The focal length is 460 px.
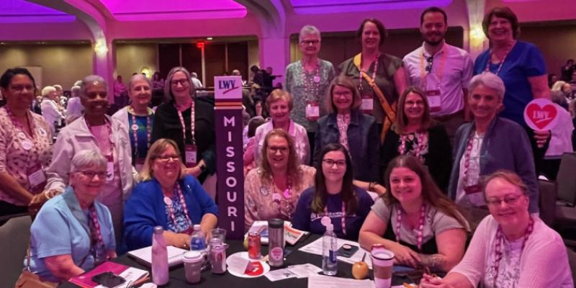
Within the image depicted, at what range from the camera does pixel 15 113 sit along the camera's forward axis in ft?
9.67

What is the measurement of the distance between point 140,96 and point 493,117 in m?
2.39

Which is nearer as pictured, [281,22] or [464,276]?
[464,276]

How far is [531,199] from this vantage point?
2492 mm

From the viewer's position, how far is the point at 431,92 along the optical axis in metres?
3.36

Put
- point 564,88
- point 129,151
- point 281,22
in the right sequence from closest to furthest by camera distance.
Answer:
point 129,151 < point 564,88 < point 281,22

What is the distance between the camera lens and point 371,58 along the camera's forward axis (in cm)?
360

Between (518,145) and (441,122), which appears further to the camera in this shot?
(441,122)

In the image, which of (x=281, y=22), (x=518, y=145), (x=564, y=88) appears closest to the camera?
(x=518, y=145)

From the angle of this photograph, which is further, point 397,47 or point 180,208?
point 397,47

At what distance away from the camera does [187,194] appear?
288 cm

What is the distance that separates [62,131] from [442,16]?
8.76ft

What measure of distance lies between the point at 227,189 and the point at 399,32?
1208cm

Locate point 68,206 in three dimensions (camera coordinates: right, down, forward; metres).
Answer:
(-1.07, 0.31, 2.27)

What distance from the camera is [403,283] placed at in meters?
1.89

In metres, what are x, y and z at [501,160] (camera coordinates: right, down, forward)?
(1.15, 0.09, 2.49)

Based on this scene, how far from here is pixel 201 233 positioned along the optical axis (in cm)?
219

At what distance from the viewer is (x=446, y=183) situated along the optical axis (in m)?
3.08

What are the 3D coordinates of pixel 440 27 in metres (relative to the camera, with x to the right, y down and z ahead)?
(1.10, -0.84, 3.35)

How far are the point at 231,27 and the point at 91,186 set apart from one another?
12.0 m

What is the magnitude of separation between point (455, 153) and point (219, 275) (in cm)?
166

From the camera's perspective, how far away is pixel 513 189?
185 cm

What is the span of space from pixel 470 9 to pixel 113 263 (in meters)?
11.3
